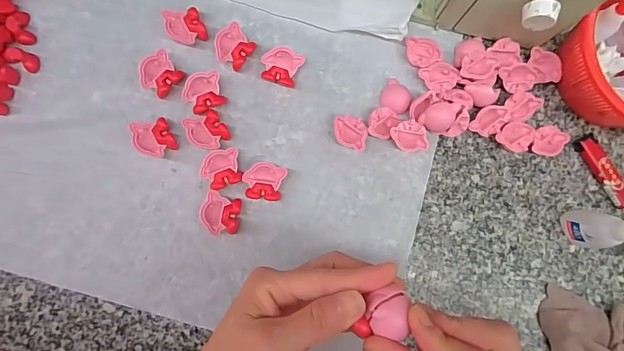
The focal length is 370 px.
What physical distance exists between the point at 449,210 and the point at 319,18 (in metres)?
0.221

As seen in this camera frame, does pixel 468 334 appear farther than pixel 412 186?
No

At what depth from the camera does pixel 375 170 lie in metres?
0.353

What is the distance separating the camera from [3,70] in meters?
0.331

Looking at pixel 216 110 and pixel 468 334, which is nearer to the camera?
pixel 468 334

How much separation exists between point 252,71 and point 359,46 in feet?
0.351

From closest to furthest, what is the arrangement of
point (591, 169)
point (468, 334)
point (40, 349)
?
point (468, 334)
point (40, 349)
point (591, 169)

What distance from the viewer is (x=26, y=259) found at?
32.9cm

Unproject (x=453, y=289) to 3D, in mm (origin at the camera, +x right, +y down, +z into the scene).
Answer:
(131, 106, 346)

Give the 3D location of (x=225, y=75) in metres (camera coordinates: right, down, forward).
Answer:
(-0.082, -0.094, 0.351)

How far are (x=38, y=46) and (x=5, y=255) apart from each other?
0.192m

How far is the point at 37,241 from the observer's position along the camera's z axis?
1.080ft

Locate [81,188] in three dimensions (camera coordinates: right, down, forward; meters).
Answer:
(-0.205, 0.011, 0.331)

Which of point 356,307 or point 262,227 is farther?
point 262,227

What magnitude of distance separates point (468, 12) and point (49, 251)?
43.0cm

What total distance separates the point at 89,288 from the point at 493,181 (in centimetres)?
38.4

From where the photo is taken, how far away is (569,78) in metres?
0.352

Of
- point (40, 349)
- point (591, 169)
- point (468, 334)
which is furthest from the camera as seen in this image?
point (591, 169)

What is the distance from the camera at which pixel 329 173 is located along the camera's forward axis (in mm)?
348

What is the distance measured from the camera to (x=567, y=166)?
363mm

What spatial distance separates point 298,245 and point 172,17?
0.239 metres

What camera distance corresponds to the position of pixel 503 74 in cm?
35.5

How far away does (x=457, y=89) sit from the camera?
1.118ft
